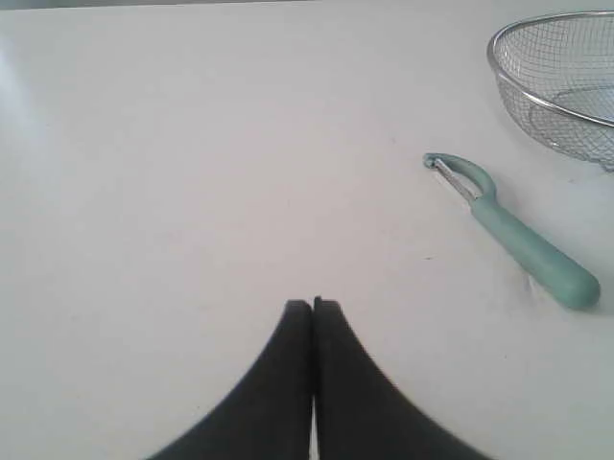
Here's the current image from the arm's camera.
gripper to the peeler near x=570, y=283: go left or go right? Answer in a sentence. The side of the gripper that the peeler is on is the right.
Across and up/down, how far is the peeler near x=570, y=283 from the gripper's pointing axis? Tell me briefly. Go 14.4cm to the right and 5.9cm down.
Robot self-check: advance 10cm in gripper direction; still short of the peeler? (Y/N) Y
